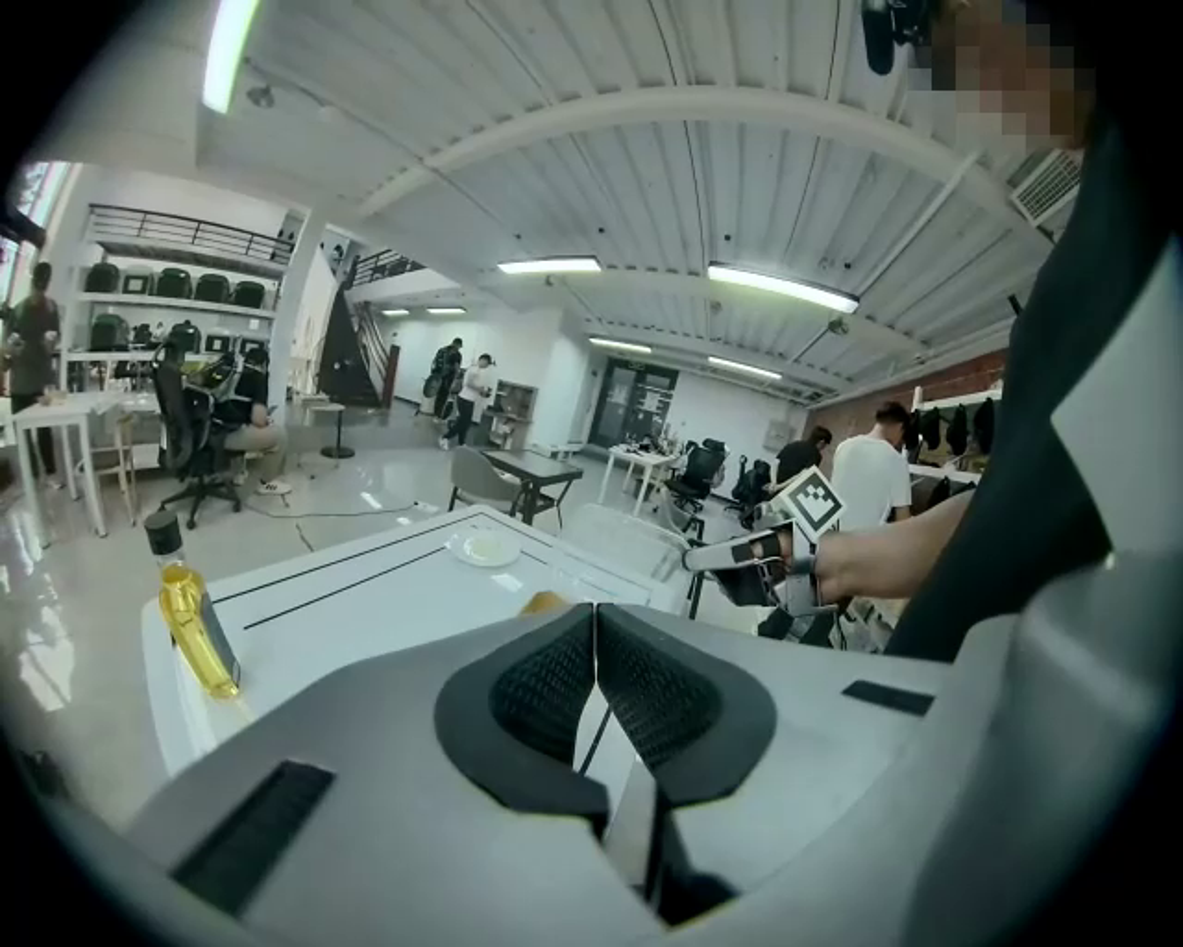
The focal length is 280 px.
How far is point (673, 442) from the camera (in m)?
5.060
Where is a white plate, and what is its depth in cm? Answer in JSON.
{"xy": [477, 548], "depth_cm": 57.6}
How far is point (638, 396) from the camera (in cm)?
528.7
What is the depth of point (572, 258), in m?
2.360
